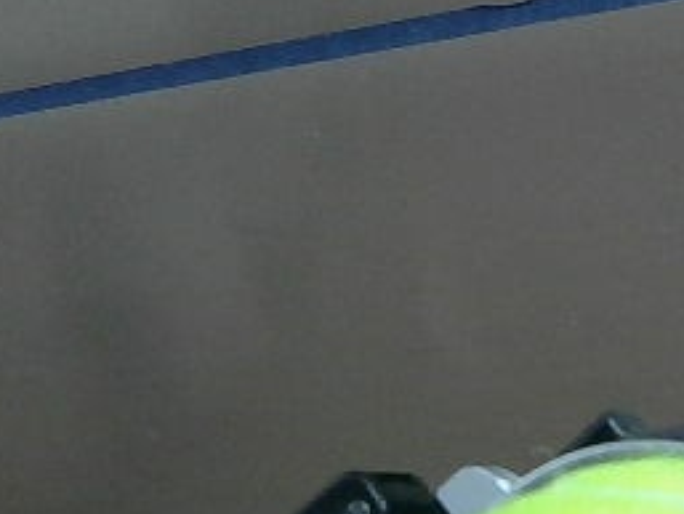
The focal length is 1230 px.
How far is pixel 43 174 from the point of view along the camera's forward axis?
0.518 meters

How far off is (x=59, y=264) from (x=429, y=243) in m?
0.160

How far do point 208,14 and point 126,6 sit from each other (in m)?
0.038

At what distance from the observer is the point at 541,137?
41.9cm

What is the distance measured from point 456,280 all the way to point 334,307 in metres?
0.049

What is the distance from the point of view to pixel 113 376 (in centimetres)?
50.4

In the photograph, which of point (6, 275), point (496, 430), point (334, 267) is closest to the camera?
point (496, 430)

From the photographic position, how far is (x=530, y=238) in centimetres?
42.2

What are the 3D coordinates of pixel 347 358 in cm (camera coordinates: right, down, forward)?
(0.2, 3.7, 45.7)

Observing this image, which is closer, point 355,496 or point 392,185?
point 355,496

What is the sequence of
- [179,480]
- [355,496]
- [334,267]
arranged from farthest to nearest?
[179,480] > [334,267] > [355,496]

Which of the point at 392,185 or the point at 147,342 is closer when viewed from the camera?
the point at 392,185

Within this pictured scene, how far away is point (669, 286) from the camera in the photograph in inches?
15.75

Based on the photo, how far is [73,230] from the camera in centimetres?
51.2

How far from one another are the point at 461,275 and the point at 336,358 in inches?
2.27

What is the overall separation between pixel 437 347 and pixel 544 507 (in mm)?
323

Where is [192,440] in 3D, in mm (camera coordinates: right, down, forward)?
(-55, 69, 488)

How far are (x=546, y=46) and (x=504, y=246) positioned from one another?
0.071 metres

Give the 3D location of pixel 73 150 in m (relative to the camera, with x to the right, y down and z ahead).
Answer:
(-0.105, -0.043, 0.511)

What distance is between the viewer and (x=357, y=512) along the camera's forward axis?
24.4 cm

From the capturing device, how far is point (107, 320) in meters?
0.505

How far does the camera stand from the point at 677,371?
400mm

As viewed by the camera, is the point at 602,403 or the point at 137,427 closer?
the point at 602,403
